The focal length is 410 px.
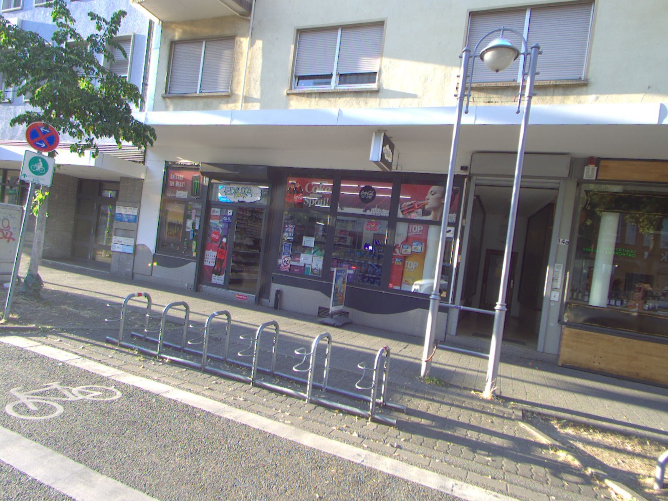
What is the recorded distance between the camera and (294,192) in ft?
31.8

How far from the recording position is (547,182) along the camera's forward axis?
7.71 meters

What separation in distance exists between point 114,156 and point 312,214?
6.61m

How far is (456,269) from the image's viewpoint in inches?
323

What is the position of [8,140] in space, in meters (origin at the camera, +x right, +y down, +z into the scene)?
(-11.02, -3.59, 13.99)

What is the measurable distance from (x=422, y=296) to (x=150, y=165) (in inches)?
324

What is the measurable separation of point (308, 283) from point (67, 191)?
959 centimetres

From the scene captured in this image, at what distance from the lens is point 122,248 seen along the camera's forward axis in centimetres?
1169

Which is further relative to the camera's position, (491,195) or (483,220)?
(483,220)

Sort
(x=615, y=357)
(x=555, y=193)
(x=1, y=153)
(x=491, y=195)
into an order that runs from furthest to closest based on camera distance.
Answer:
(x=1, y=153), (x=491, y=195), (x=555, y=193), (x=615, y=357)

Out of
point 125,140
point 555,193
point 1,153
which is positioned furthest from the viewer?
point 1,153

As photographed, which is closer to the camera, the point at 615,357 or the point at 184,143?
the point at 615,357

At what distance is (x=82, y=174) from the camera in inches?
488

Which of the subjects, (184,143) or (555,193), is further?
(184,143)

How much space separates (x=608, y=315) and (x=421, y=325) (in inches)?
128

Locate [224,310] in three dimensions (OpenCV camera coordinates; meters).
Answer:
(-2.35, 1.24, 8.77)

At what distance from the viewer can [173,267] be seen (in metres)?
11.1

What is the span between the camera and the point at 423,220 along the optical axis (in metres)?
8.54

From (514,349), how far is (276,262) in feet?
17.8

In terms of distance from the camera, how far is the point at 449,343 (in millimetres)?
8217

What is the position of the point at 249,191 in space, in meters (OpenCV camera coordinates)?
(-2.10, -1.40, 10.23)

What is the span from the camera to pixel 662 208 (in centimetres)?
693

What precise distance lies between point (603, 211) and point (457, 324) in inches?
125
